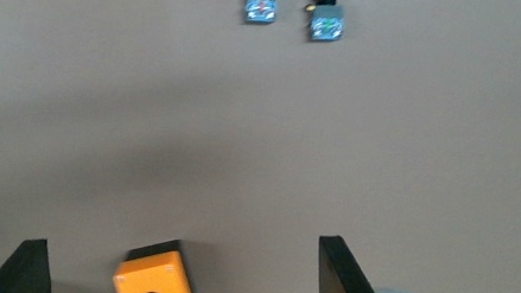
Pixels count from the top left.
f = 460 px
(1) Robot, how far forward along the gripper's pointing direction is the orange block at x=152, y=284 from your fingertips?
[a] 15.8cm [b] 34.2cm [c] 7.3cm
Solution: b
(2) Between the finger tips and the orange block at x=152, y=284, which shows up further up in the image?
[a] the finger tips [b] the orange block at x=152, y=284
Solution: a
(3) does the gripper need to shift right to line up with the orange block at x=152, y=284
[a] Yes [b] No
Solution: b
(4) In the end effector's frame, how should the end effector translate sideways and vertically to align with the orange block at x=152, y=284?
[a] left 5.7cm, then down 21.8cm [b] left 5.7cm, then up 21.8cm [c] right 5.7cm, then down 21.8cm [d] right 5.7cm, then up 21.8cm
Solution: a
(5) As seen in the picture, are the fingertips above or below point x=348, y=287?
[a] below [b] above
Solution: b
